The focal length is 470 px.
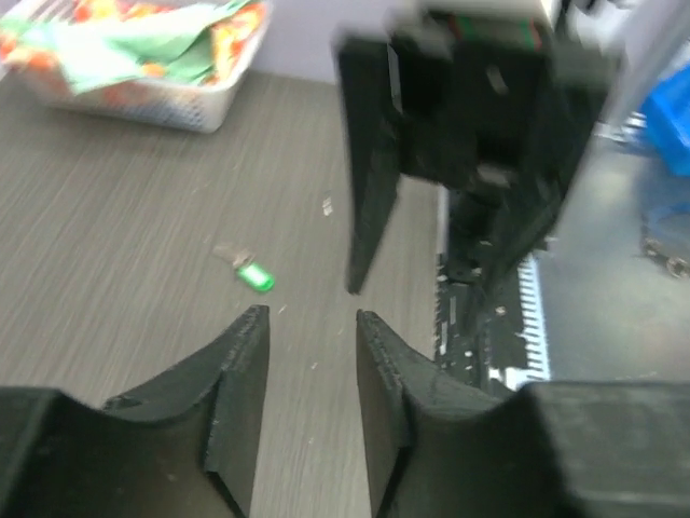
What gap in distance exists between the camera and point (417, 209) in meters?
0.65

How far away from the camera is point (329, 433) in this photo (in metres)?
0.46

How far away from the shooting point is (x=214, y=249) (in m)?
0.57

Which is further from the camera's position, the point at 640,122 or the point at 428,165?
the point at 640,122

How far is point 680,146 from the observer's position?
2.387ft

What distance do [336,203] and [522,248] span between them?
44.1cm

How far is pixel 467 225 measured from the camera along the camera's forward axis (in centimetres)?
61.0

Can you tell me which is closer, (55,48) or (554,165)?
(554,165)

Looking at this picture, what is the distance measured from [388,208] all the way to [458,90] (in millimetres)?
69

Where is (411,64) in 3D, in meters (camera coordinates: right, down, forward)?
(0.028, -0.084, 0.203)

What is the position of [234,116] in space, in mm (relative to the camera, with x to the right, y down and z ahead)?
(-173, -224, 720)

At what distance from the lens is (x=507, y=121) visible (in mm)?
200

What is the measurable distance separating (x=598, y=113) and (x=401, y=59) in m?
0.08

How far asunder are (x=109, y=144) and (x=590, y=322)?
682 millimetres

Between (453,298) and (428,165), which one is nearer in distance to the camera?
(428,165)

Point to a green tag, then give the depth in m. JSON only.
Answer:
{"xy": [251, 275], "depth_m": 0.545}

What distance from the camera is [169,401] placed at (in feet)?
0.23

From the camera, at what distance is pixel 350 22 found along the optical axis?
2.449 ft
